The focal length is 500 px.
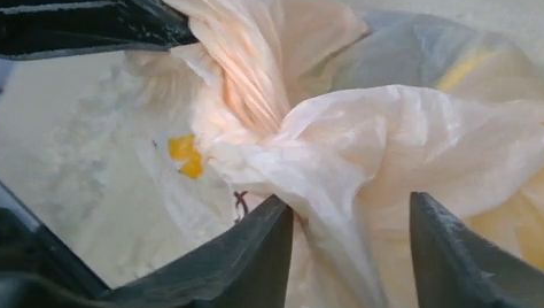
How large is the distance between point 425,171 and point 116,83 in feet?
1.387

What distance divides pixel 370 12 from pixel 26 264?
0.384 meters

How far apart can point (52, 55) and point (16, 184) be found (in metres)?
0.425

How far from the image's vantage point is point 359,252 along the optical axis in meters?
0.152

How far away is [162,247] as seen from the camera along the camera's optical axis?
17.45 inches

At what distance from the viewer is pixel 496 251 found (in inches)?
3.63

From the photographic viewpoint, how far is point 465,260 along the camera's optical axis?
0.288 feet

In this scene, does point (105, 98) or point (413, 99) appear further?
point (105, 98)

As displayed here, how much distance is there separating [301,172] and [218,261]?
0.070 metres

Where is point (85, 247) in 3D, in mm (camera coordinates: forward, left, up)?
(500, 169, -85)

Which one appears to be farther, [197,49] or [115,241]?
[115,241]

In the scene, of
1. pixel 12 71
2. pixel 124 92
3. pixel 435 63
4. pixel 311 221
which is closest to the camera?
pixel 311 221

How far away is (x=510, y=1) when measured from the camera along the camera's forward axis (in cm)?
31.0

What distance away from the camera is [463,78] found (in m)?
0.289

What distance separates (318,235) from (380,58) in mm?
211

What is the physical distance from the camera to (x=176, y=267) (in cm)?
9.0

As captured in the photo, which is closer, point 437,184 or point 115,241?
point 437,184

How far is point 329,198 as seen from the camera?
0.153 meters

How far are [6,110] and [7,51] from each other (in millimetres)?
479

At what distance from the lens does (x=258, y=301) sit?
0.095 m

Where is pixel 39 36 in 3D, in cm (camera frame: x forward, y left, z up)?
(21.2, 9.1, 4.7)

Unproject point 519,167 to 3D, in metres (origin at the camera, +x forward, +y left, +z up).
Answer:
(0.184, -0.097, -0.006)

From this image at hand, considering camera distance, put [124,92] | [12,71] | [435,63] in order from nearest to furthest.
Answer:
[435,63]
[124,92]
[12,71]
